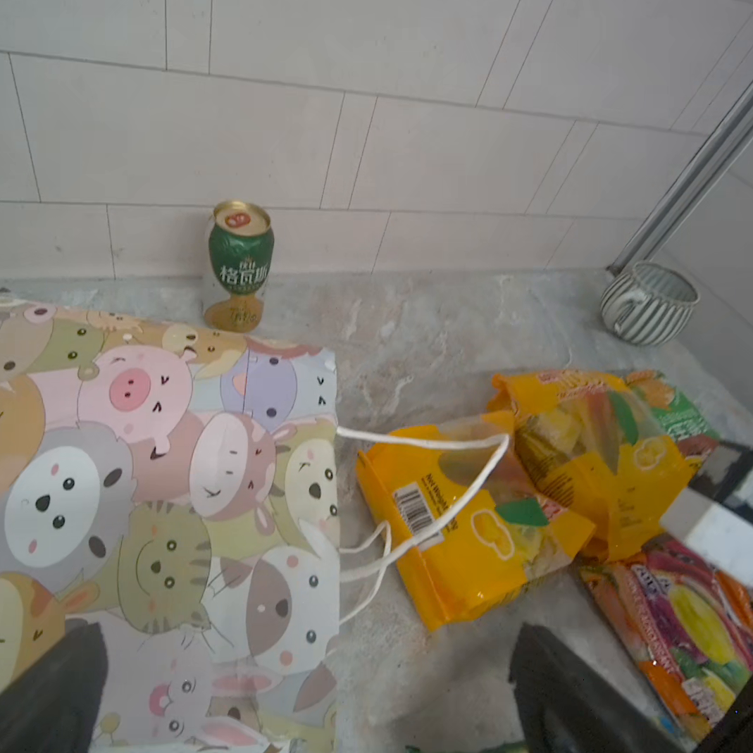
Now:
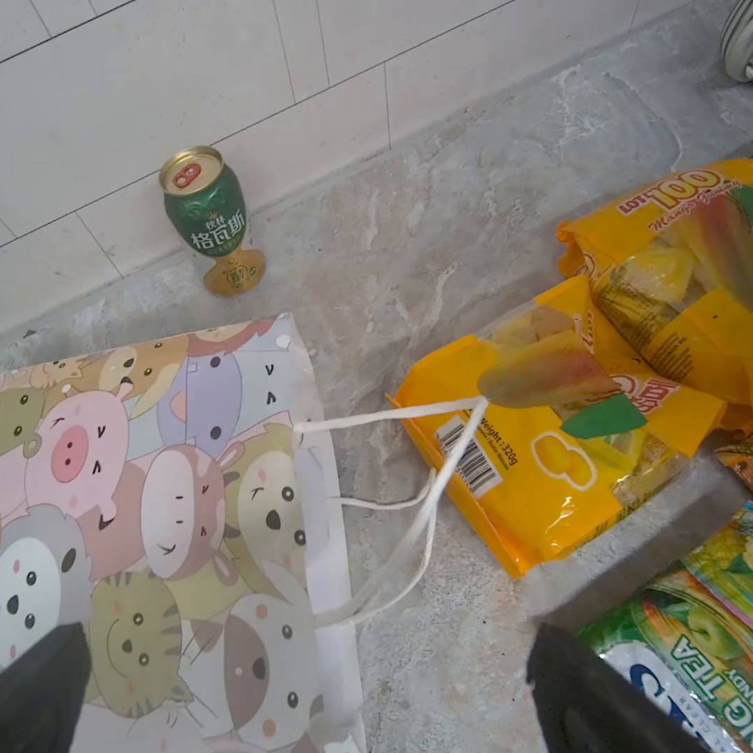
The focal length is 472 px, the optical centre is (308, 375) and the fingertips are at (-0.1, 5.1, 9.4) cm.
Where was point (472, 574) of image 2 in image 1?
[394, 622]
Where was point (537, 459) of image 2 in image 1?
[473, 528]
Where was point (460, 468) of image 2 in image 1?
[410, 524]
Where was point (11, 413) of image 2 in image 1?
[67, 339]
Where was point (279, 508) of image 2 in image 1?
[321, 482]
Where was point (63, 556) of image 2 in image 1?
[107, 472]
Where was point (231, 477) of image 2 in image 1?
[282, 449]
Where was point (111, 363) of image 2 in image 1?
[173, 332]
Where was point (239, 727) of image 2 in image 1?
[256, 655]
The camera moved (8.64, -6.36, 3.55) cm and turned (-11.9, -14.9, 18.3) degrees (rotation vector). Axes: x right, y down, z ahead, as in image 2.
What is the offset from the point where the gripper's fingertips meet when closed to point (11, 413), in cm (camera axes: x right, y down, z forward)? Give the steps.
In image 1: (67, 339)
Lens distortion: small
With the camera's turn undone = (67, 339) rotated by (11.9, 14.9, -18.3) degrees = (188, 301)
Disparity in x = 188 - 11 = 177 px
Pixels from centre = 188 - 308 = -120 px
Depth = (focal length * move right - pixels from centre * move ahead) / disparity = (472 * 8.64 - (-120) * 3.55) / 177 = (4078.08 - (-426)) / 177 = 4504.08 / 177 = 25.4 cm
Right of the camera ≈ -15.9 cm
Down from the camera ≈ 1.9 cm
Offset = (right, down, depth) - fingertips = (-15.9, 1.9, 25.4) - (-0.1, 5.1, 9.4) = (-15.8, -3.2, 16.0) cm
Between the fingers? no
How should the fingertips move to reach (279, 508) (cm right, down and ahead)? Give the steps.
In image 1: (321, 482)
Lens distortion: small
With the camera's turn undone = (321, 482) rotated by (11.9, 14.9, -18.3) degrees = (463, 356)
Disparity in x = 463 - 279 = 184 px
Pixels from centre = 463 - 308 = 155 px
Depth = (focal length * move right - pixels from centre * move ahead) / disparity = (472 * 8.64 - 155 * 3.55) / 184 = (4078.08 - 550.25) / 184 = 3527.83 / 184 = 19.2 cm
Right of the camera ≈ -1.2 cm
Down from the camera ≈ 5.0 cm
Offset = (right, down, depth) - fingertips = (-1.2, 5.0, 19.2) - (-0.1, 5.1, 9.4) = (-1.1, -0.1, 9.8) cm
Between the fingers? no
